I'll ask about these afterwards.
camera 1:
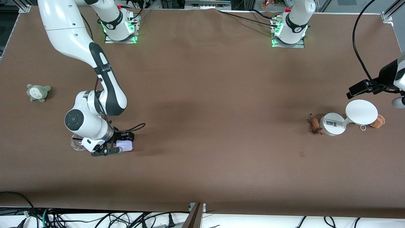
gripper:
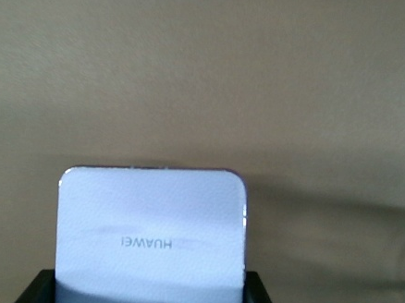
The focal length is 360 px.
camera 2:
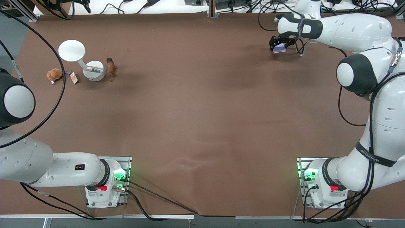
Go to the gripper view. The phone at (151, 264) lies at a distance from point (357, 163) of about 11 centimeters.
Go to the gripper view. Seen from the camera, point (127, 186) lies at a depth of 14 centimeters.
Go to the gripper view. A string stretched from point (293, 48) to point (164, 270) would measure 12 centimeters.
